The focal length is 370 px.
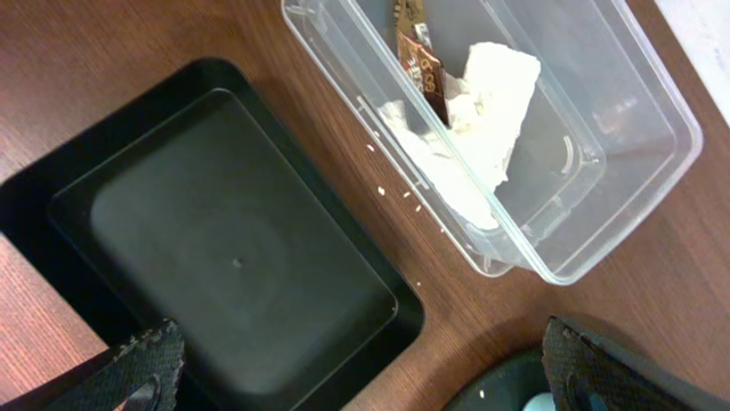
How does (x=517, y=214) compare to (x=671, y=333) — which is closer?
(x=517, y=214)

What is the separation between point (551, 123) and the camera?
380mm

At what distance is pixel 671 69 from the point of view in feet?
1.387

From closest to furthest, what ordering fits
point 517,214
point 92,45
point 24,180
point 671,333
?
point 24,180 < point 92,45 < point 517,214 < point 671,333

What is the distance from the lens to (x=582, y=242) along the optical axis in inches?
11.15

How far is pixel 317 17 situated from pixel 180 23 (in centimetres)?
11.4

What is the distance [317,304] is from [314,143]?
140mm

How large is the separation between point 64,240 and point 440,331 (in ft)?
1.048

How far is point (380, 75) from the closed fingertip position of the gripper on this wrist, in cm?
23.4

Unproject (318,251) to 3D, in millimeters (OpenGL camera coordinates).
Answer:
(-41, -39, -323)

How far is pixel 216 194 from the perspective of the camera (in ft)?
1.001

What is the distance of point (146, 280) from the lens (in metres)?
0.291

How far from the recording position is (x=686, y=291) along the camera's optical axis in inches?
16.39

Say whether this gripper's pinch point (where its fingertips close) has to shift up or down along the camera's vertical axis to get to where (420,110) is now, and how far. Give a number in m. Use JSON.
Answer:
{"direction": "up", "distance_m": 0.100}

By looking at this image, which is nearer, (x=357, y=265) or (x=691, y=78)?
(x=357, y=265)

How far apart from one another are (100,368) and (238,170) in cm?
25.6

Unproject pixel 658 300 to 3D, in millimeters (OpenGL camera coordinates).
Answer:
(325, -104, -407)

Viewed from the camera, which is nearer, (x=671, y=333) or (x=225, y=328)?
(x=225, y=328)

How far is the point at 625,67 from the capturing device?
30.8 centimetres

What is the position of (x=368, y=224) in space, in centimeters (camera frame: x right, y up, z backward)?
(0.3, -1.6, -33.4)

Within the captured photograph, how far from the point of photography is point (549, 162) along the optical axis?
1.237 ft

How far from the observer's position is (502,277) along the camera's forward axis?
363 mm

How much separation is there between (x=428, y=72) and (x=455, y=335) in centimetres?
23.8

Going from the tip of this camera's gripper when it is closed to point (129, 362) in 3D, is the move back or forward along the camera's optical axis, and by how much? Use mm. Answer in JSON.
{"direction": "back", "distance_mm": 21}

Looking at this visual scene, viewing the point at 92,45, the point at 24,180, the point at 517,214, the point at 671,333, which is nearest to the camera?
the point at 24,180

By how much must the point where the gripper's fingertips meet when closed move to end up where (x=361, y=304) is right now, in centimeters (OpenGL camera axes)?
(-0.3, -5.3, -23.4)

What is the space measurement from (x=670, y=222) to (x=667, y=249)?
3.1 cm
